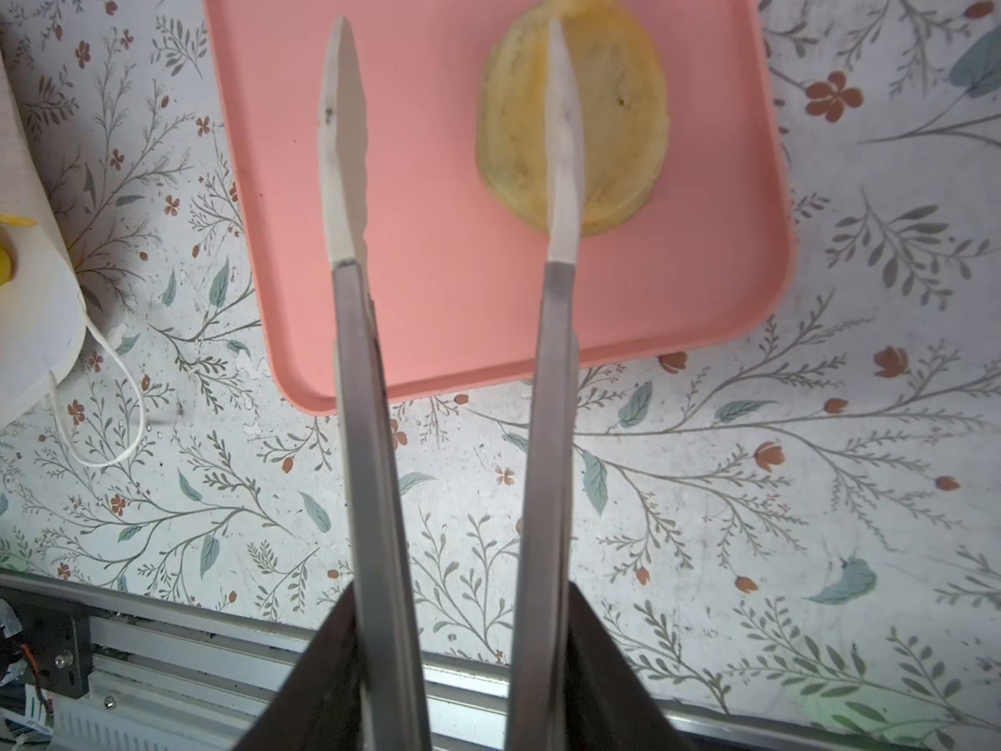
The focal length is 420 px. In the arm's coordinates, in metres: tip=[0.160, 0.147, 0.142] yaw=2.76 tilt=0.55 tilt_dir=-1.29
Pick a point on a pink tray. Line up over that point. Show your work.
Pink tray: at (683, 277)
Going straight down, the gripper lands at: (460, 605)
Gap right in the picture ≈ 0.060 m
Gap up in the picture ≈ 0.084 m
Picture right, in the arm's axes = (cos(yaw), sin(yaw)) = (cos(2.76), sin(2.76)) = (-0.928, 0.372)
Picture up, in the arm's axes = (-sin(yaw), cos(yaw)) = (-0.372, -0.928)
Move = gap right × picture right + gap up × picture up = 0.060 × (-0.928, 0.372) + 0.084 × (-0.372, -0.928) = (-0.087, -0.056) m
New position = tip + move = (0.160, 0.147) + (-0.087, -0.056) = (0.073, 0.091) m
Length of the move = √((-0.087)² + (-0.056)²) = 0.103 m
Lined up before moving (within 0.02 m)? 0.103 ≥ 0.02, so no
